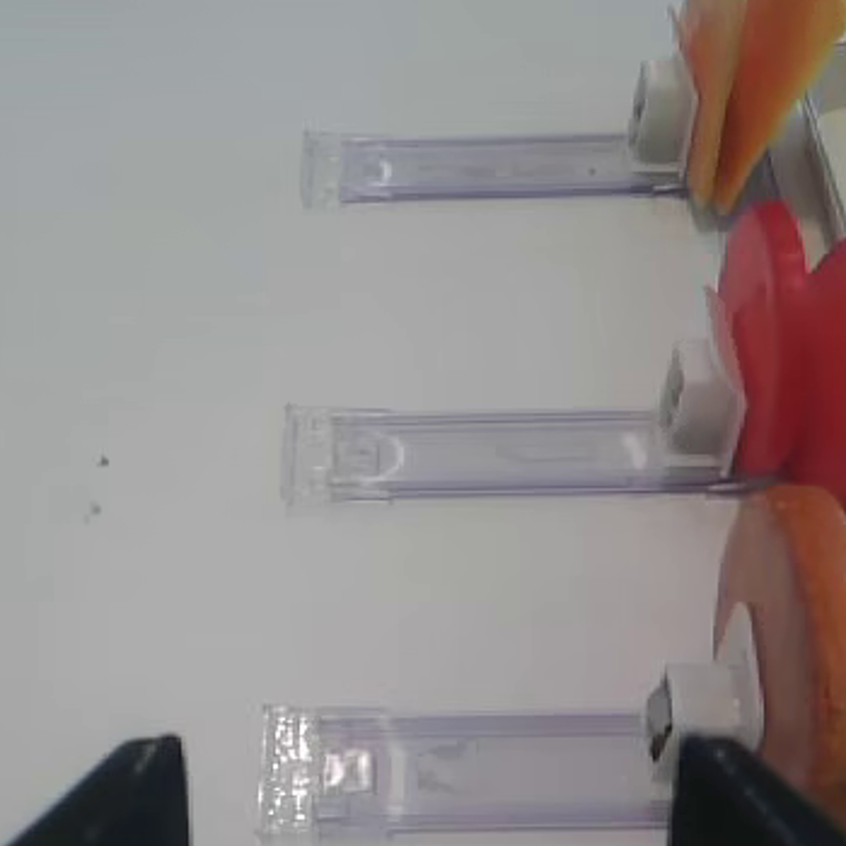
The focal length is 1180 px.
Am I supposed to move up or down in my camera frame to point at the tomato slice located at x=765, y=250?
Looks like up.
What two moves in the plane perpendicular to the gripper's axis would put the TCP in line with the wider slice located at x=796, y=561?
The gripper should go 83 millimetres to the right and 36 millimetres down.
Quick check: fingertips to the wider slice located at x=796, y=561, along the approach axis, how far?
136 millimetres.
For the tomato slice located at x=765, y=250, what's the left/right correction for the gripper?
Estimate: 100 millimetres to the right.
